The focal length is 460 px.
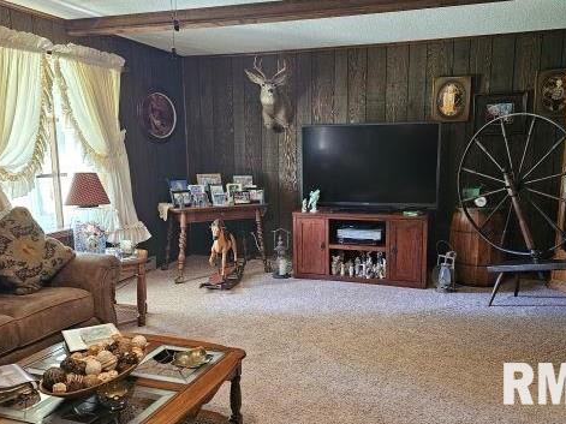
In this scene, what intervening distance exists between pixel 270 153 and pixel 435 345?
3.03 meters

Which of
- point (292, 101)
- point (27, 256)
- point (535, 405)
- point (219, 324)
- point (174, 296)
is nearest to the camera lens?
point (535, 405)

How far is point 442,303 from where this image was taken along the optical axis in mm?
3772

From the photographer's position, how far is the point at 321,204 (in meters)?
4.71

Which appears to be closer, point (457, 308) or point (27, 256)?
point (27, 256)

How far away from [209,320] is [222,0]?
2.35 meters

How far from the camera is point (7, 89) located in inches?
133

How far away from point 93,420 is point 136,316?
2001mm

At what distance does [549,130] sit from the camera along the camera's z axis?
14.1 ft

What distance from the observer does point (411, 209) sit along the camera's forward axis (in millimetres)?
4399

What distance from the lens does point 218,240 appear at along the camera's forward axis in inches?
168

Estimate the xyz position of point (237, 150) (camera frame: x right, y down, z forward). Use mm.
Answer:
(-532, -718, 5452)

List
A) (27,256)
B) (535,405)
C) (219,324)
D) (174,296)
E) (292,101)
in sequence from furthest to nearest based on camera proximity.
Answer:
(292,101), (174,296), (219,324), (27,256), (535,405)

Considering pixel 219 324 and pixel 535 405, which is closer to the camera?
pixel 535 405

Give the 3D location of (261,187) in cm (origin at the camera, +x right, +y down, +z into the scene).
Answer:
(-24, -27, 530)

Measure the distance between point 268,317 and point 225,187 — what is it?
2.26 metres

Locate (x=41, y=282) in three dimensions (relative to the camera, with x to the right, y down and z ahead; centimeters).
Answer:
(-147, 43, 289)

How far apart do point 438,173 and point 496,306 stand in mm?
1295

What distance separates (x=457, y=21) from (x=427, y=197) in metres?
1.56

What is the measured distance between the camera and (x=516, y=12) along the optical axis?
3.62 metres

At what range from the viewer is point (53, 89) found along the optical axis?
3.83 m

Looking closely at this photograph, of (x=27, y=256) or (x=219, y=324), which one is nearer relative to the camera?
(x=27, y=256)

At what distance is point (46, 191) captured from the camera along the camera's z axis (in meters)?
3.95
